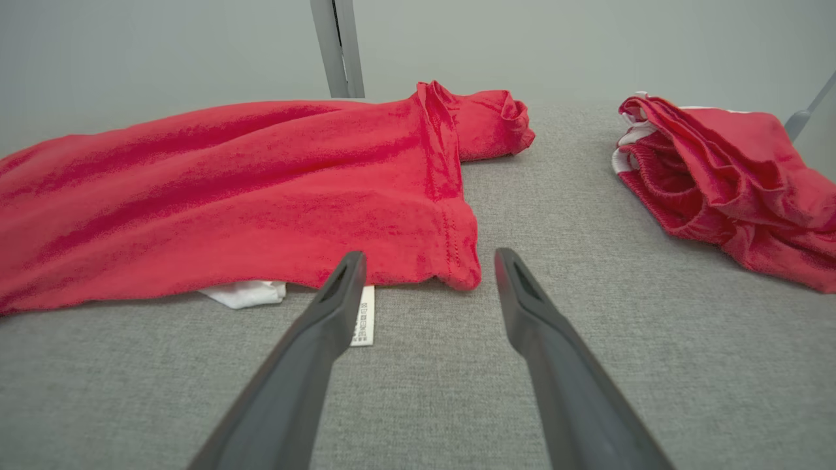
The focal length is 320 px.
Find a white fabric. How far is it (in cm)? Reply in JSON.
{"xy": [242, 294], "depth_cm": 16.5}
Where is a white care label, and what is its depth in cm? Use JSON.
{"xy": [367, 338], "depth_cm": 15.2}
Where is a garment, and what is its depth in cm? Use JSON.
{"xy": [715, 172], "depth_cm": 16.6}
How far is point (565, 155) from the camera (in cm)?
26.2
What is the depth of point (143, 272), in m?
0.169
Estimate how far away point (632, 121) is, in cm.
24.1
